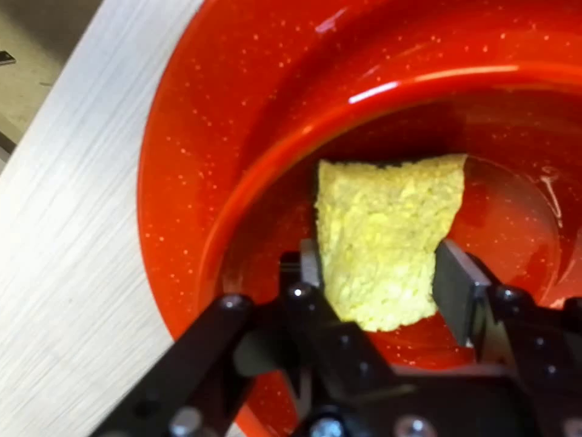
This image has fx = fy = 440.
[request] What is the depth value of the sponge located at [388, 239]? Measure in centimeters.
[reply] 15.6 centimeters
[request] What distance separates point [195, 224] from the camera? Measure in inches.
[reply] 6.7 inches
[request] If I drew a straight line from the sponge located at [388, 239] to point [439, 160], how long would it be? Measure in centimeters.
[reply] 3.3 centimeters
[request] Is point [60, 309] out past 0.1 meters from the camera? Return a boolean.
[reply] True
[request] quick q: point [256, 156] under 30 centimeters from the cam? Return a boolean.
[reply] True
